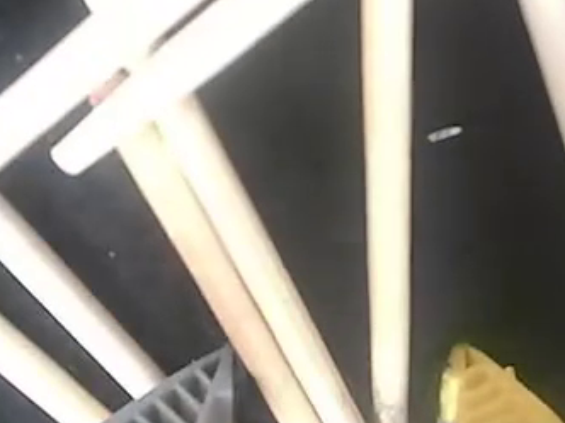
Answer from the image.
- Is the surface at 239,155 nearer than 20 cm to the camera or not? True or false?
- True.
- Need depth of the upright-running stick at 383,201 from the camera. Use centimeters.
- Looks like 11.0 cm.
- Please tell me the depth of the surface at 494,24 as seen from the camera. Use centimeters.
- Its depth is about 9.8 cm.
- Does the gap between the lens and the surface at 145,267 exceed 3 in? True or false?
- True.
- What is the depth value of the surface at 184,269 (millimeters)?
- 116 mm, roughly.
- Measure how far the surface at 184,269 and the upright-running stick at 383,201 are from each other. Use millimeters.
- Around 31 mm.
